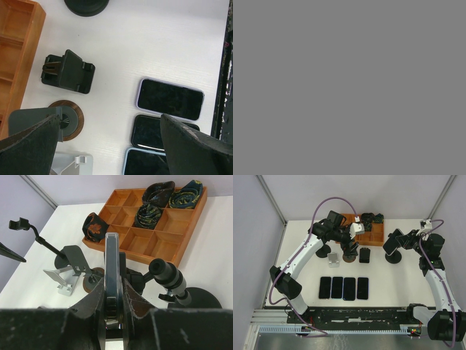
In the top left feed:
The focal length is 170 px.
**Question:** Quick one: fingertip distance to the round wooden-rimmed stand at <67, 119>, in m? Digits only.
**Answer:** 0.258

